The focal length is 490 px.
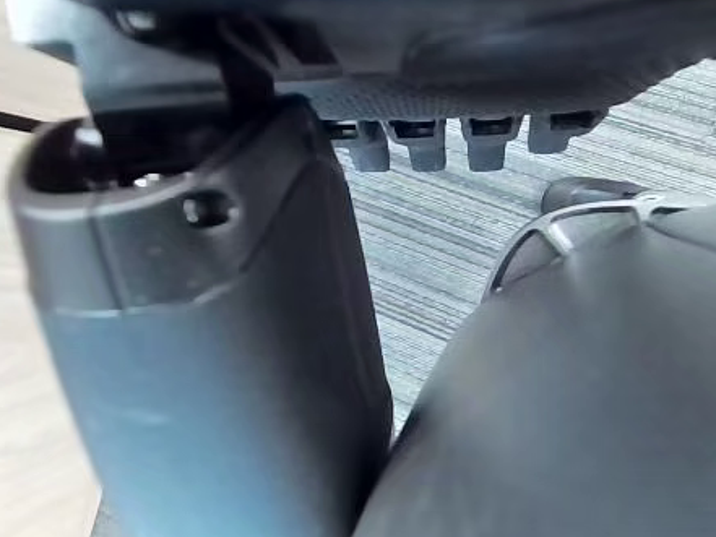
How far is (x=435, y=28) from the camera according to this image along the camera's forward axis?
0.05 metres

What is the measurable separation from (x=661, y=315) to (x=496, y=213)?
53.5 centimetres

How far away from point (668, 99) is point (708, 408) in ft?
1.90

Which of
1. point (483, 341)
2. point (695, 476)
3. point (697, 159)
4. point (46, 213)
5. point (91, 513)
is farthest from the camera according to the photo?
point (91, 513)

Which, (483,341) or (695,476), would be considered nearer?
(695,476)

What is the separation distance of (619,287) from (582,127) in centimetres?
3.5

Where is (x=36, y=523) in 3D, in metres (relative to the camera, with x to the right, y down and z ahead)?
(-0.427, 0.341, 0.754)

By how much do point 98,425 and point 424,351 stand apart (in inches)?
23.83

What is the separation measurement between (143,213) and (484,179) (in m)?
0.59

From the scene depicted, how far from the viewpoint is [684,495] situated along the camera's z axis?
0.214ft

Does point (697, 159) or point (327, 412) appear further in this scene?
point (697, 159)

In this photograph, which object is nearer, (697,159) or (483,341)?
(483,341)

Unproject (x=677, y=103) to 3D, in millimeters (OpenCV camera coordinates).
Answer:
(368, -191, 510)

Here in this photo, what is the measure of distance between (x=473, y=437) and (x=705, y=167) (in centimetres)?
59.3

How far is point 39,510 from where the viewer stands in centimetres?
75.3

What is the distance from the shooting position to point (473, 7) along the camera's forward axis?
0.150 ft

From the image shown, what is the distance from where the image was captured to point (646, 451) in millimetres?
69

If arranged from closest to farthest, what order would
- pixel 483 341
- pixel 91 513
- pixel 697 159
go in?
pixel 483 341, pixel 697 159, pixel 91 513

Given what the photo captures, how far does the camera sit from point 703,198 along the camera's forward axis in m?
0.51

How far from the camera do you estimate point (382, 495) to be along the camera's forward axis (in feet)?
0.23

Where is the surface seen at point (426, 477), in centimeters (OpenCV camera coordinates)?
(0.9, 2.8, 6.7)

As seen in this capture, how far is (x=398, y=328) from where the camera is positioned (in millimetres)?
656

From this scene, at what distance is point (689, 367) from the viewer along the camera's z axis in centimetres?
7.0
